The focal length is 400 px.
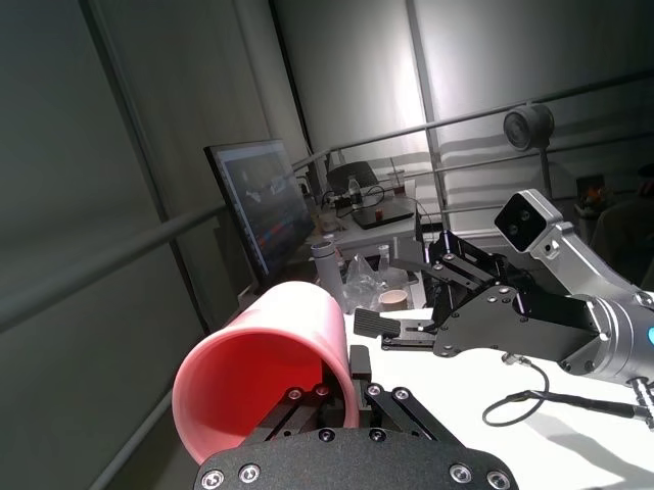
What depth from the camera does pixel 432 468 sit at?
0.326ft

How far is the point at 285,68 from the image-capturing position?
9.888ft

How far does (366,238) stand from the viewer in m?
1.468

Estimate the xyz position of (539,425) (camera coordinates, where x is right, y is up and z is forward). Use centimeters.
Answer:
(23.0, -19.3, 42.3)

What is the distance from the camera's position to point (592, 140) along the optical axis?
8.653 feet

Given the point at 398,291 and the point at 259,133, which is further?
the point at 259,133

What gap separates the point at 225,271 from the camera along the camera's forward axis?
148.9 cm

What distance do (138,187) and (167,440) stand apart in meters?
0.720

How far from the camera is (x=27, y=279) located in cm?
80.4

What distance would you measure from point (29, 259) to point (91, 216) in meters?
0.206

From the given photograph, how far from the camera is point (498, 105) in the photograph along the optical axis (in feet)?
8.978

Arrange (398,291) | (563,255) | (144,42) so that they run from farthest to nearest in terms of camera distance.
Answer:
1. (144,42)
2. (398,291)
3. (563,255)

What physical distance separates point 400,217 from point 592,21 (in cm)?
198.4

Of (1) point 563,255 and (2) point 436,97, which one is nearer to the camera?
(1) point 563,255

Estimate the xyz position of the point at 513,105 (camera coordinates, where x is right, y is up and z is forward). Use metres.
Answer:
(1.283, 0.939, 2.688)

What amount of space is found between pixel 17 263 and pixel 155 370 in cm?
46.7

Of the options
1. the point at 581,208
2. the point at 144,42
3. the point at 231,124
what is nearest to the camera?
the point at 144,42

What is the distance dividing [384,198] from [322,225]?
23.72 inches

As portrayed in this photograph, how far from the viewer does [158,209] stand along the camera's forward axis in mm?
1260

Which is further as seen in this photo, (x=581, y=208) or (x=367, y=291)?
(x=581, y=208)

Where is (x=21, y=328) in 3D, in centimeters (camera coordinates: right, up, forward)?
(-58.0, -16.1, 76.3)

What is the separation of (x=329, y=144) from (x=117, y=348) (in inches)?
99.07

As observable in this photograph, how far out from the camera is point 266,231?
108.5 centimetres
